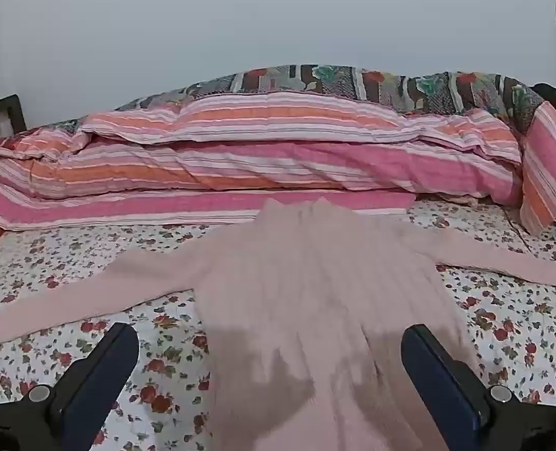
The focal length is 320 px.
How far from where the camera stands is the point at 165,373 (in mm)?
323

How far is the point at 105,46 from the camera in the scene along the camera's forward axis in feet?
2.656

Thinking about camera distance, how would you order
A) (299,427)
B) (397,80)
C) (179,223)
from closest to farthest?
(299,427) < (179,223) < (397,80)

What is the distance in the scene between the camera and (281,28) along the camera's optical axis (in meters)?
0.756

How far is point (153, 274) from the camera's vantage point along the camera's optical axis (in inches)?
18.49

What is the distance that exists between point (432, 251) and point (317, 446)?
0.390 m

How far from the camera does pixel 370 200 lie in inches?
26.33

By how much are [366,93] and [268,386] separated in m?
0.690

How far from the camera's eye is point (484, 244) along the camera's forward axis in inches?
20.80

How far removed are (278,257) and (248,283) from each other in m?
0.077

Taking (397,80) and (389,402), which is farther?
(397,80)

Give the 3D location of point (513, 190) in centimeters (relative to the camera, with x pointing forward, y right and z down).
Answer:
(64.4, 60.2, -9.7)

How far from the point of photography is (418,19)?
0.697 m

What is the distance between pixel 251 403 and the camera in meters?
0.296

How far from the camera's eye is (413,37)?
0.721m

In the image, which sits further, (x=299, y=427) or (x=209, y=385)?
(x=209, y=385)

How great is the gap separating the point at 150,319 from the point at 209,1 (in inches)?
33.55

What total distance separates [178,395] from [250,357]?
0.315 ft

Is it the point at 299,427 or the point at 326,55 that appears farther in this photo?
the point at 326,55

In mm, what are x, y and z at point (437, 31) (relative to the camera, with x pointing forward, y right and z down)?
(704, 463, -567)

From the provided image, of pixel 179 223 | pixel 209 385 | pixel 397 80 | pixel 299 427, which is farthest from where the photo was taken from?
pixel 397 80

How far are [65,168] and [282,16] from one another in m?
0.706

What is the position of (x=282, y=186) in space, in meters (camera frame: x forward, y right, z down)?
(0.693, 0.011, -0.086)
